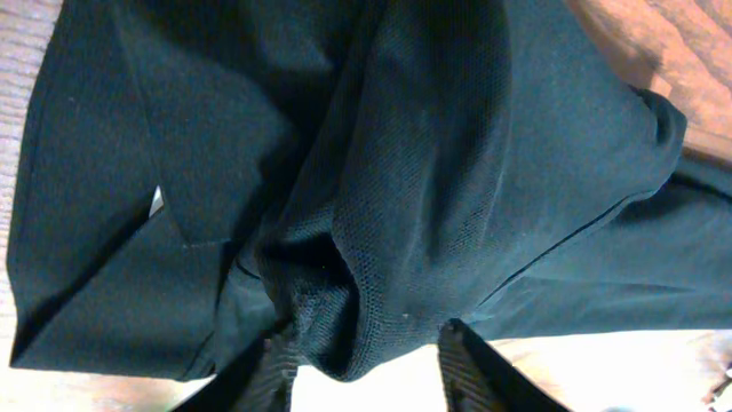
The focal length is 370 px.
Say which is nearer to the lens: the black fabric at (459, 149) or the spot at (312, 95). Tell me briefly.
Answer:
Pretty sure it's the black fabric at (459, 149).
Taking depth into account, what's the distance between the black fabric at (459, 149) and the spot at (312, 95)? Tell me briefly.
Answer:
About 5.4 cm.
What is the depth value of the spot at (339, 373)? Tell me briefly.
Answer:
Approximately 11.5 cm.
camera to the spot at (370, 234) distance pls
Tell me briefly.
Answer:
About 10.1 cm.
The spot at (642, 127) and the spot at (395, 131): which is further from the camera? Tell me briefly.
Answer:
The spot at (642, 127) is the farther one.
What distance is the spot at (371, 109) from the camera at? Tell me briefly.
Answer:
10.3 cm.
